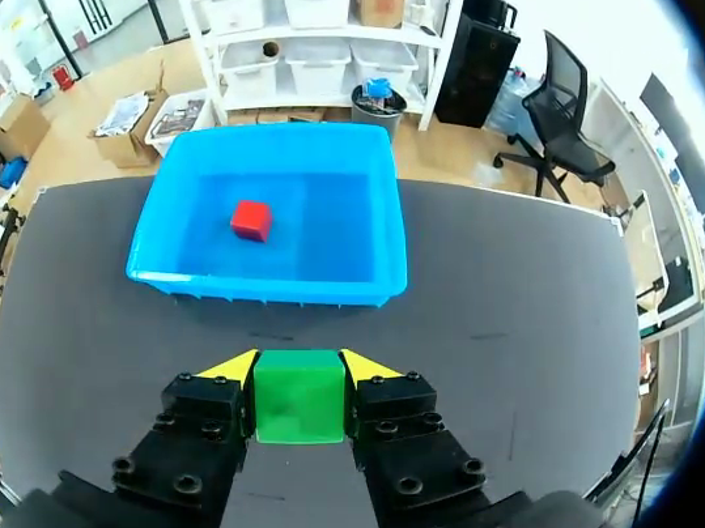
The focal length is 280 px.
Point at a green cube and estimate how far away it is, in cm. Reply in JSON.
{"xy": [298, 397], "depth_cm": 8.9}
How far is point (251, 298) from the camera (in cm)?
24.1
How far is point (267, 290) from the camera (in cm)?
19.0
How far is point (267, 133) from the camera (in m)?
0.257
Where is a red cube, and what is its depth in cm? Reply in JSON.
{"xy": [251, 220], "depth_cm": 25.1}
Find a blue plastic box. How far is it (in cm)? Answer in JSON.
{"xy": [157, 245], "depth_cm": 24.1}
